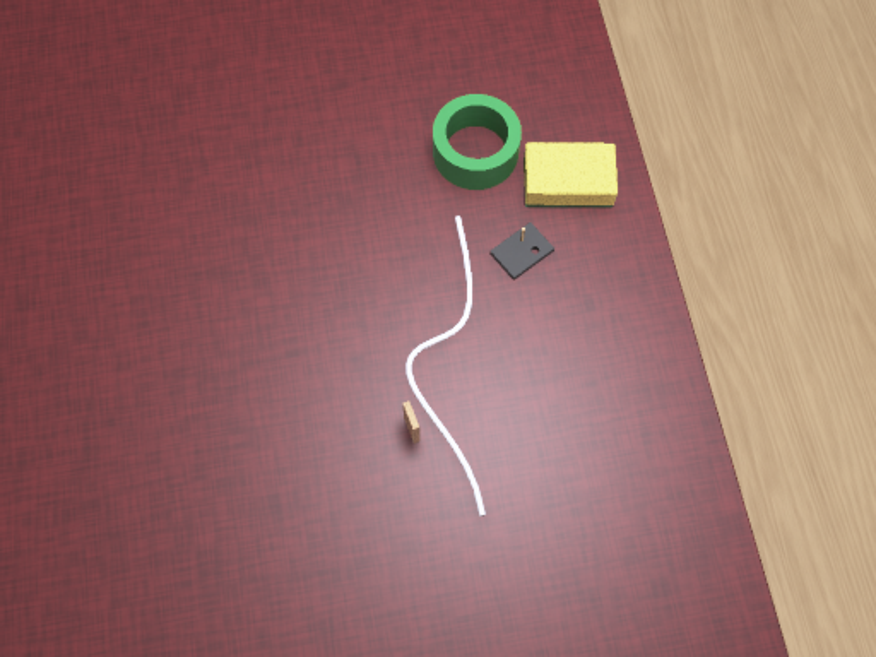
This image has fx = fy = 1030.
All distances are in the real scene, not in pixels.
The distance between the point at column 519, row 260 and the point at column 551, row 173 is 0.114 m.
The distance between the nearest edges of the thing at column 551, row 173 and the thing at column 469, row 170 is 0.007 m.
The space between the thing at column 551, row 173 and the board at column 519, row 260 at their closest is 0.024 m.
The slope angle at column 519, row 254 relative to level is 0°.
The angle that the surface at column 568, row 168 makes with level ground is 0°.
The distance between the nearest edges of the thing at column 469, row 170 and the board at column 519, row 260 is 0.067 m.
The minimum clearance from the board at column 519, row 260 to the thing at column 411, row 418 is 0.208 m.
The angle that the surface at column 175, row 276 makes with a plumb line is 90°.
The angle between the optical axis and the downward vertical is 21°.
